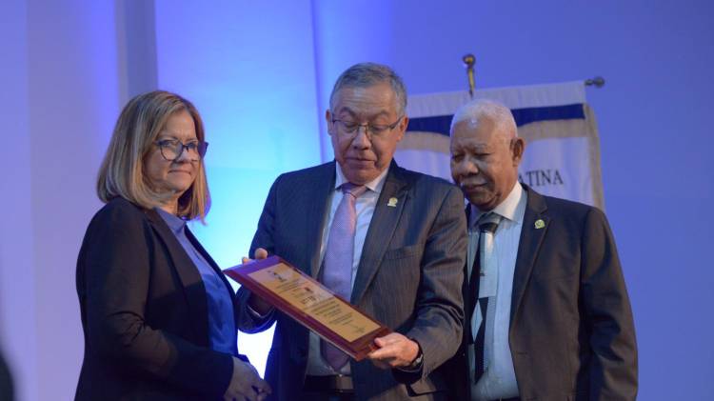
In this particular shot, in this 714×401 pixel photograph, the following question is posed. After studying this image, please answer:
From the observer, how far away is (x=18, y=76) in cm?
329

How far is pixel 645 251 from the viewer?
16.9 feet

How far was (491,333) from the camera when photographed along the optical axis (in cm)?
271

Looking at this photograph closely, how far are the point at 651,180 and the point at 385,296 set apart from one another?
335cm

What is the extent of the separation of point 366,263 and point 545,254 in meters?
0.71

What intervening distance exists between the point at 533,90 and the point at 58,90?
2.30 metres

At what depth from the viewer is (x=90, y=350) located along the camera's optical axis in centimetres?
224

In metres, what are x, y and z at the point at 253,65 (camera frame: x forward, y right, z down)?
(4.80, -0.59, -0.77)

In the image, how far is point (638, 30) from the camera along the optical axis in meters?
5.30

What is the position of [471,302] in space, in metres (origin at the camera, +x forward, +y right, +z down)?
(2.77, 0.38, 0.34)

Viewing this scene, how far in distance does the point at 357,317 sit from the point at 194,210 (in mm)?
763

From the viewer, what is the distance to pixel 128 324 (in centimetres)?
216

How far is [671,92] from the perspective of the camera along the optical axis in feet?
17.2

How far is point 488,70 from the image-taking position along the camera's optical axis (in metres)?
5.35

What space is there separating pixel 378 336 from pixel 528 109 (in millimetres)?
2462

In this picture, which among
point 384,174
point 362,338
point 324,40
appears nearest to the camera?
point 362,338

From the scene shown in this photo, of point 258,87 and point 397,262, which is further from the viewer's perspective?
point 258,87

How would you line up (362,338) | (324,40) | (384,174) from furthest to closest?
(324,40)
(384,174)
(362,338)

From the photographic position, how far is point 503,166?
292 centimetres

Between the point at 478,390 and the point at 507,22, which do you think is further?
the point at 507,22

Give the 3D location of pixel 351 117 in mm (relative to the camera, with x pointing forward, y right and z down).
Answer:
(2555, -16, -253)

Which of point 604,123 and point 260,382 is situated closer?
point 260,382

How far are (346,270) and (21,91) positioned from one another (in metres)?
1.68
